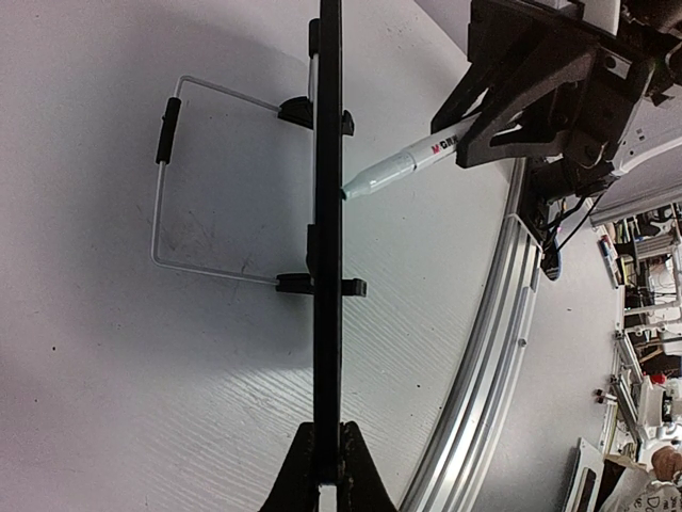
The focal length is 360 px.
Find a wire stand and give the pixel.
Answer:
(167, 131)

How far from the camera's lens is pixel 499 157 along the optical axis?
0.488ft

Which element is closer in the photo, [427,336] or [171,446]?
[171,446]

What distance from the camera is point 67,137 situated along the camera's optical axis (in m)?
0.212

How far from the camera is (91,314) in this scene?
0.659 feet

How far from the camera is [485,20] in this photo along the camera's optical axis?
151 millimetres

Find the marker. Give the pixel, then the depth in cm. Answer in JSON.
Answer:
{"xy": [411, 161], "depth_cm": 12.4}

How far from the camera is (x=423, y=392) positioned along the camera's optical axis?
33.3cm

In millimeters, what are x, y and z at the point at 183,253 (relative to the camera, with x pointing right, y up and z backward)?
(-106, -3, -246)

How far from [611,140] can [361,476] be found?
188 mm

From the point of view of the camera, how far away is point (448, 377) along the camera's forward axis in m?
0.355

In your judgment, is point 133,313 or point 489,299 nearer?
point 133,313

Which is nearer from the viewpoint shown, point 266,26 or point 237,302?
point 237,302

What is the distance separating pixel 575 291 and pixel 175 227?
66.3cm

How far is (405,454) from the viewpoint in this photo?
0.304m

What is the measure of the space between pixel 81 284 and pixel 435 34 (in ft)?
2.014

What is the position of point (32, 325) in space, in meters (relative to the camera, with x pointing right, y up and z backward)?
(-0.194, -0.050, -0.177)

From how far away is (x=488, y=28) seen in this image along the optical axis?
0.143 m

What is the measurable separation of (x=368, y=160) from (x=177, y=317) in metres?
0.239
